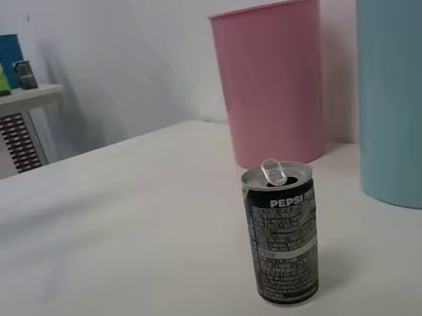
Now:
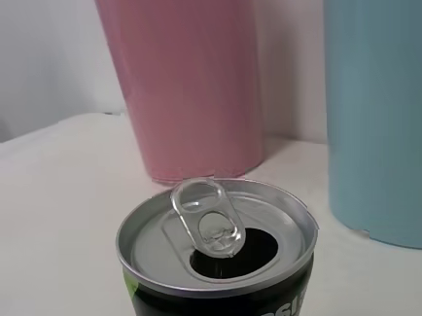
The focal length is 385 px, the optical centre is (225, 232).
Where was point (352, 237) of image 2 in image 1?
[370, 201]
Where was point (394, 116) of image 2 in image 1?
[393, 120]
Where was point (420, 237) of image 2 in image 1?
[412, 200]
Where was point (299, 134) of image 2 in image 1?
[352, 139]
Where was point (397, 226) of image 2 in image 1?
[397, 192]
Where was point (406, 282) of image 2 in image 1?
[395, 223]
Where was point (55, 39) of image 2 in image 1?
[173, 63]
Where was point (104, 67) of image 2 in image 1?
[208, 85]
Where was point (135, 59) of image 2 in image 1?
[237, 81]
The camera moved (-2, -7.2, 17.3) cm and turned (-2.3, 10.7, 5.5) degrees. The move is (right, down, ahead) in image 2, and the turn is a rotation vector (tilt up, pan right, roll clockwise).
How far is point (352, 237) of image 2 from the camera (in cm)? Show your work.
Match in image 1: (370, 201)
Lens distortion: small
Corrected for the turn = (370, 201) rotated by (2.3, -10.7, -5.5) degrees = (289, 177)
Disparity in x = 289 − 352 = -63 px
Pixels from centre = 289 − 225 = 64 px
Depth = (focal length × move right − pixels from centre × move ahead) ÷ disparity = (385 × (-2) − 64 × 17.3) ÷ (-63) = (-770 − 1107.2) ÷ (-63) = -1877.2 ÷ (-63) = 29.8 cm
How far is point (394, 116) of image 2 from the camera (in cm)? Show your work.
Match in image 1: (393, 120)
Lens distortion: small
Corrected for the turn = (393, 120) rotated by (2.3, -10.7, -5.5) degrees = (303, 98)
Disparity in x = 303 − 394 = -91 px
Pixels from centre = 303 − 225 = 78 px
Depth = (focal length × move right − pixels from centre × move ahead) ÷ disparity = (385 × (-2) − 78 × 17.3) ÷ (-91) = (-770 − 1349.4) ÷ (-91) = -2119.4 ÷ (-91) = 23.3 cm
